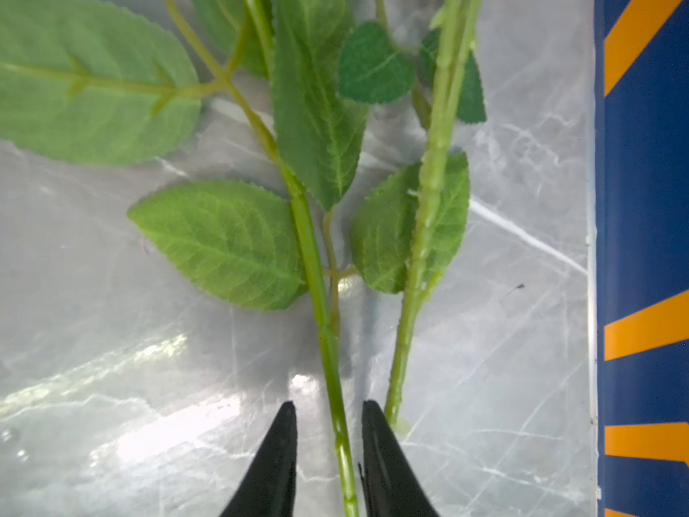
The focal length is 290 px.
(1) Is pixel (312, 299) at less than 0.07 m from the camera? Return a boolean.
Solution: false
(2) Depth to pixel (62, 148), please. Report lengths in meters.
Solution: 0.069
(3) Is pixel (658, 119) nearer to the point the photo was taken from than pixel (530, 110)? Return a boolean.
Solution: false
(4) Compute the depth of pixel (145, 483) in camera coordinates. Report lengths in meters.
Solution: 0.098
